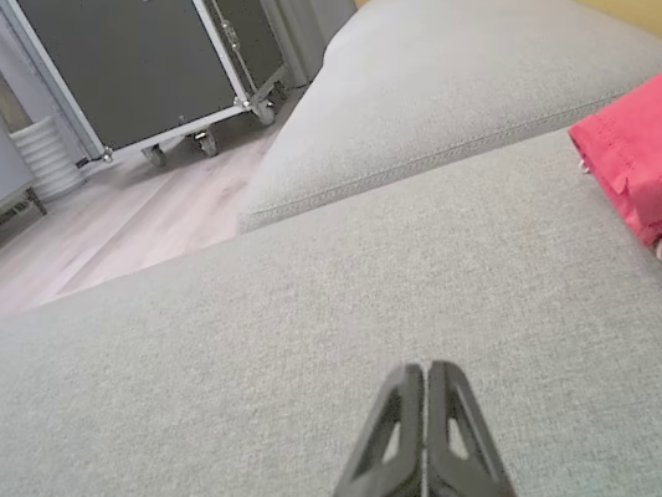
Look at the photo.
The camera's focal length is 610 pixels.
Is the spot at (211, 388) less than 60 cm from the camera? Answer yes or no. yes
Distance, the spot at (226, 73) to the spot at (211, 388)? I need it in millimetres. 2571 mm or so.
